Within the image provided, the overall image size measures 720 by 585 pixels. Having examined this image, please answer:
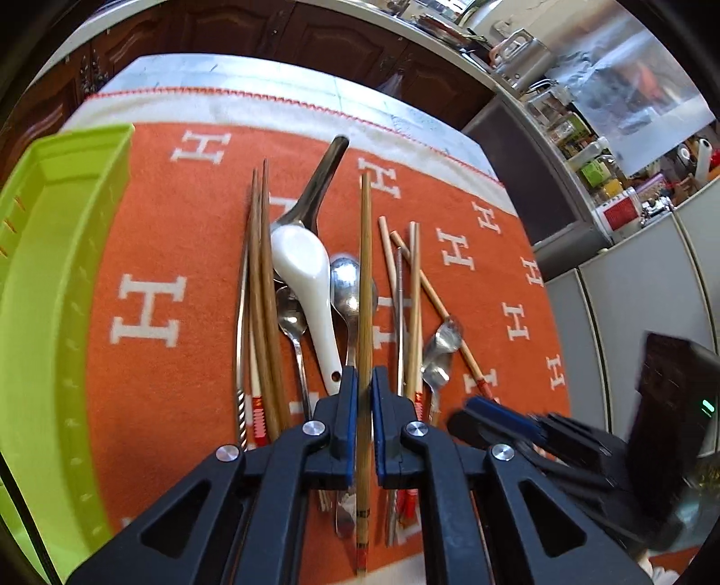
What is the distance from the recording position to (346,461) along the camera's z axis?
72 mm

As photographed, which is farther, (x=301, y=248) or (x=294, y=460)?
(x=301, y=248)

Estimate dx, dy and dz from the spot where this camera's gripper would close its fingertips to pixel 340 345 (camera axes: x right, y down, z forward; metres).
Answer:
(-0.012, -0.009, 0.049)

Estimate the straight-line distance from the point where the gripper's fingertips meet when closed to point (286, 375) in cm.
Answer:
5.1

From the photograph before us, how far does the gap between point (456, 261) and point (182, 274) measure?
0.796 feet

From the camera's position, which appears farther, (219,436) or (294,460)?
(219,436)

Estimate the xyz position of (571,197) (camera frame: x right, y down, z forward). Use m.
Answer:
(0.551, -0.280, 0.519)

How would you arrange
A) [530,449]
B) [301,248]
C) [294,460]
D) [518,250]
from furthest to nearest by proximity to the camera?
[518,250], [301,248], [530,449], [294,460]

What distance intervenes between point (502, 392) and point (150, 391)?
287mm

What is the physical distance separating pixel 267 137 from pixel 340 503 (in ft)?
0.979

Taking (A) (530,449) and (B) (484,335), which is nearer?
(A) (530,449)

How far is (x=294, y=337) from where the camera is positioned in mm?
165

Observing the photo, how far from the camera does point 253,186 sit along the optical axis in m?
0.187

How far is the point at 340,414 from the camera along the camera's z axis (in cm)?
8.8

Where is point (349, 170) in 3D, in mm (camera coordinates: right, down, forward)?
(-9, -131, 244)

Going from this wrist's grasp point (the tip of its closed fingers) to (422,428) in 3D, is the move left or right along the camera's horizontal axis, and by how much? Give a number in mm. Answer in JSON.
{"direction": "right", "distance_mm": 20}

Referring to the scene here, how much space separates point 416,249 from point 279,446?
0.193 m

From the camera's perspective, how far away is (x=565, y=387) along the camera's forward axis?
1.003 ft

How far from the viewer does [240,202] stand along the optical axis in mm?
182

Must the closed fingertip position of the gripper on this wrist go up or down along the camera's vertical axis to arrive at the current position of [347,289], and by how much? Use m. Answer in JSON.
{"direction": "up", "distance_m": 0.046}

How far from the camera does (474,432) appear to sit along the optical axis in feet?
0.440

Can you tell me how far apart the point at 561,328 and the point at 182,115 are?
81.5 centimetres

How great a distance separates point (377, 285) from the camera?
0.211 meters

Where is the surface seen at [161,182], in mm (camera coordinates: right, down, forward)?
(-150, -94, 156)

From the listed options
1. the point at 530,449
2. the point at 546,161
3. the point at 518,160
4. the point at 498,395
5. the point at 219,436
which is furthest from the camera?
the point at 518,160

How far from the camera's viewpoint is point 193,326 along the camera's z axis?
0.141m

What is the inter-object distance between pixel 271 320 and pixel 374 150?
0.231 metres
